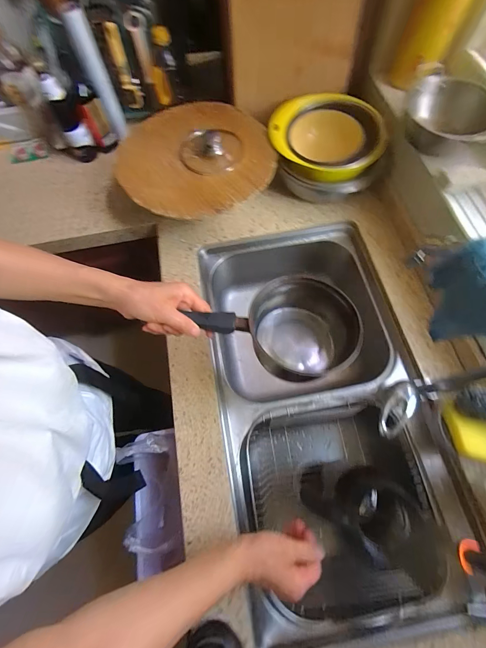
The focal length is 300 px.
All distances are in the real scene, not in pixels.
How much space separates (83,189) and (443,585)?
1134 millimetres

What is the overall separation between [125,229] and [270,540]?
0.71 metres

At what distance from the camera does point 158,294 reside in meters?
0.39

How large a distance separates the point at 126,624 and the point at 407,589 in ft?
1.52

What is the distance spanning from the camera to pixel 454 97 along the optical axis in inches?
23.64

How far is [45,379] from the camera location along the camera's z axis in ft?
0.94

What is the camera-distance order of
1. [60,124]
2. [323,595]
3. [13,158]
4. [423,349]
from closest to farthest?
1. [323,595]
2. [423,349]
3. [60,124]
4. [13,158]

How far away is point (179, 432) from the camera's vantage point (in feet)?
1.91

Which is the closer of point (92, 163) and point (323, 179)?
point (323, 179)

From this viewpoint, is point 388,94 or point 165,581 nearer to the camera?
point 165,581

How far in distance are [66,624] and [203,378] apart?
1.191ft

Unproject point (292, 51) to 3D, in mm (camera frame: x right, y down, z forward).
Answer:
(124, -677, 681)

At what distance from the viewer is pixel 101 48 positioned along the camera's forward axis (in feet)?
2.26

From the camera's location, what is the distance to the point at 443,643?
487 millimetres

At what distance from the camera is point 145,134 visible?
69.6cm

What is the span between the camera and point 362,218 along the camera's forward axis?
731 mm

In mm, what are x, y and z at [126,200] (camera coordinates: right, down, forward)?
(-310, -333, 757)

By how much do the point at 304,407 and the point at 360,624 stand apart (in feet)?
1.07

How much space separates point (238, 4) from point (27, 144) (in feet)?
2.24

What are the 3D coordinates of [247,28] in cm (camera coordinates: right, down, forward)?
(1.2, -72.0, 65.9)

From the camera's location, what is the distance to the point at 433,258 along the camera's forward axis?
0.45 metres

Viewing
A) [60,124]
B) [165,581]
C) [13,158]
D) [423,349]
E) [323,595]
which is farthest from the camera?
[13,158]

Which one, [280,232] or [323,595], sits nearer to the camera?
[323,595]
